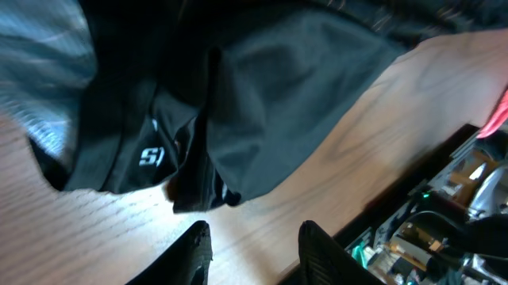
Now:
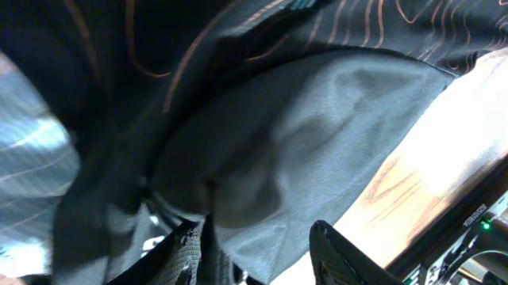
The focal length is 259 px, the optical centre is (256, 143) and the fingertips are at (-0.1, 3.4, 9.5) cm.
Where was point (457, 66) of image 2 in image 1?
[402, 41]
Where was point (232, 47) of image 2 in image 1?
out of view
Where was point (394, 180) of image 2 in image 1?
[352, 143]
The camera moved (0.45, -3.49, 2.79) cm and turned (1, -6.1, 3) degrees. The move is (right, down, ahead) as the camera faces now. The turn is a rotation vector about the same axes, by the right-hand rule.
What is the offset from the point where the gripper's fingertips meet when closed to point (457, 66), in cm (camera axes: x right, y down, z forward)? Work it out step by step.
Same point in image 1: (402, 41)
Lens distortion: small
Corrected for the turn = (402, 41) rotated by (-1, 6.1, -3) degrees = (434, 31)
Disparity in y = 31 - 66 = -35 px
Pixels from centre = 31 - 143 = -112 px
Depth = (focal length * move down - pixels from centre * move ahead) / disparity = (259 * (-3.49) - (-112) * 2.79) / (-35) = (-903.91 - (-312.48)) / (-35) = -591.43 / (-35) = 16.9 cm
Right of the camera ≈ 13.3 cm
Down from the camera ≈ -5.1 cm
Offset = (right, down, depth) - fingertips = (13.3, -5.1, 16.9) - (-0.1, 3.4, 9.5) = (13.4, -8.5, 7.4) cm
Is that point where the fingertips would close? no
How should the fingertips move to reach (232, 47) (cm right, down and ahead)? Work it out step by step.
Same point in image 1: out of view, so can't triangulate
Depth ≈ 9.4 cm
Right of the camera = (x - centre x) * depth / focal length = (232 - 256) * 9.4 / 259 = -0.9 cm
Down from the camera = (y - centre y) * depth / focal length = (47 - 143) * 9.4 / 259 = -3.5 cm
Offset = (right, down, depth) - fingertips = (-0.9, -3.5, 9.4) - (-0.1, 3.4, 9.5) = (-0.8, -6.9, -0.1) cm
Is that point where the fingertips would close? no
